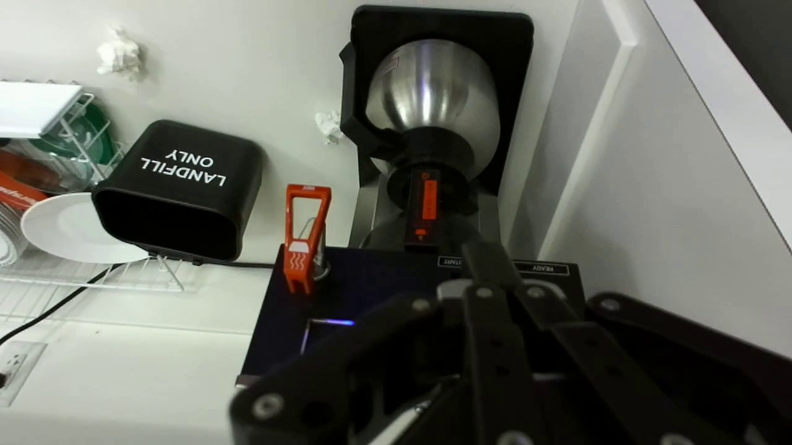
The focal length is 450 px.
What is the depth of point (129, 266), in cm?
94.7
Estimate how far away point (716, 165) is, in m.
0.283
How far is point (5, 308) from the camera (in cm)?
89.7
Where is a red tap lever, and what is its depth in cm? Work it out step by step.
Position in the image: (304, 251)
Opposite edges: (285, 238), (323, 240)
Size in the image = sqrt((323 - 285)^2 + (240 - 238)^2) = 38 px
Physical size: about 2.3 cm
Distance from the camera = focal length * physical size / size in the image = 450 * 2.3 / 38 = 27.2 cm
